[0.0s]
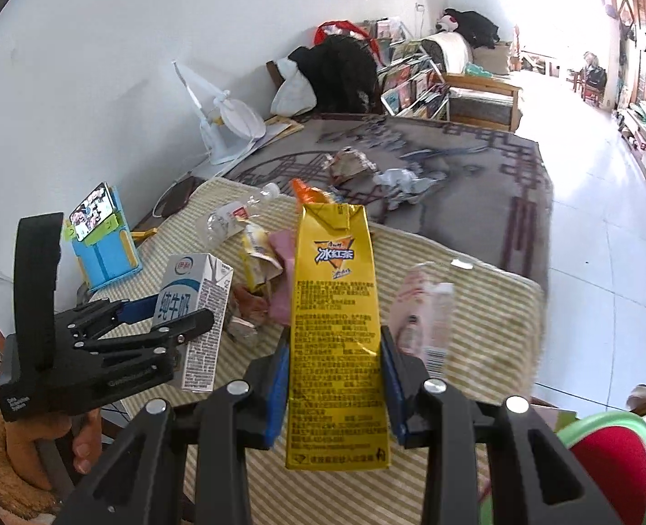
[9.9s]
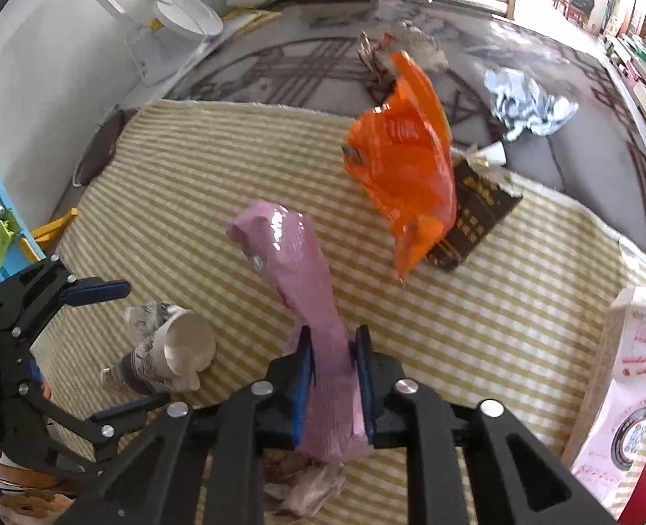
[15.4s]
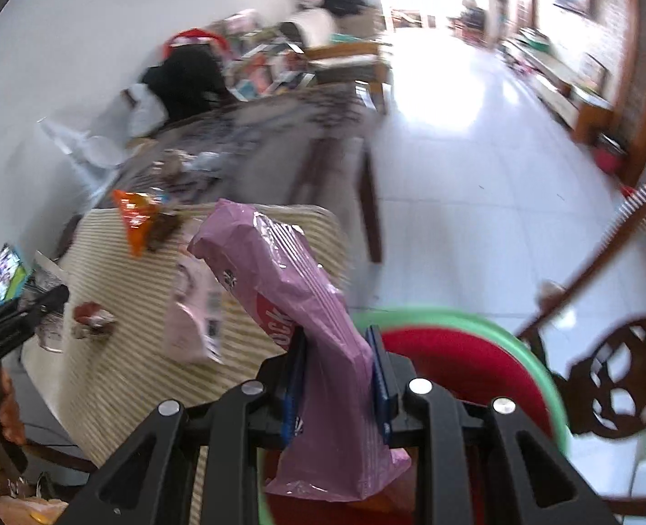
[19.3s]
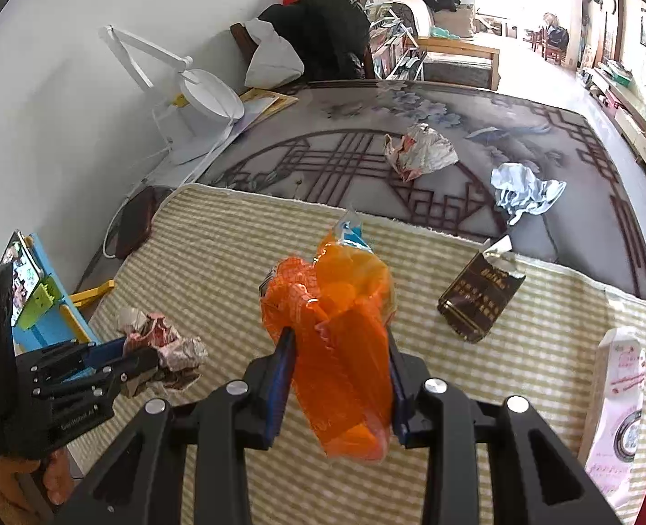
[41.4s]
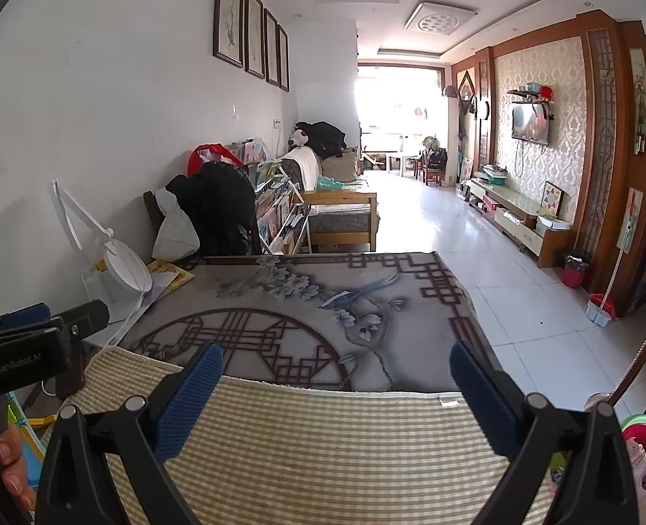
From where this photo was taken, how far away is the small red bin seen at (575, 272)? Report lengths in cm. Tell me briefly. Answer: That's 154.6 centimeters.
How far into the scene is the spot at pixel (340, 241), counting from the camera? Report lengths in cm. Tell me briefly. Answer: That's 218.2 centimeters.
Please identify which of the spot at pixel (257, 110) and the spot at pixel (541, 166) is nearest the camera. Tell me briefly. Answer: Closer: the spot at pixel (257, 110)
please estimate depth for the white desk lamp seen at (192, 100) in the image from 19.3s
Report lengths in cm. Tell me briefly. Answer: About 41.3 centimeters.
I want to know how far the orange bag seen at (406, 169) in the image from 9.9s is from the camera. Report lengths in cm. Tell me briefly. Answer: That's 12.8 centimeters.
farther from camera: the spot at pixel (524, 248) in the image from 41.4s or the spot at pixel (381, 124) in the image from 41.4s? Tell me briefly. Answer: The spot at pixel (381, 124) in the image from 41.4s is more distant.
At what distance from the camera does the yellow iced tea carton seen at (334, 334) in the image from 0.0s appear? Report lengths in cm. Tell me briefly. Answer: It's roughly 11.2 centimeters from the lens.
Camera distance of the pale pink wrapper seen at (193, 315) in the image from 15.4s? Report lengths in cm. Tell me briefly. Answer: Its depth is about 26.6 centimeters.
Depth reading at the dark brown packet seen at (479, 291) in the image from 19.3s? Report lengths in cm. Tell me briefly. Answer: I'd estimate 19.4 centimeters.
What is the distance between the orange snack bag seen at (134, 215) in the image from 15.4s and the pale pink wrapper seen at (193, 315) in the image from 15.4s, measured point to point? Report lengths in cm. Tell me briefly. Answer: I'd say 23.6 centimeters.
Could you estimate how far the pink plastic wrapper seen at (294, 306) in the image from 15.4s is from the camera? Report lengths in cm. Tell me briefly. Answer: The pink plastic wrapper seen at (294, 306) in the image from 15.4s sits about 9.8 centimeters away.
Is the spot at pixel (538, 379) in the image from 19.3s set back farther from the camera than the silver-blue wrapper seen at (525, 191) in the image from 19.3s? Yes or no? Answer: No.
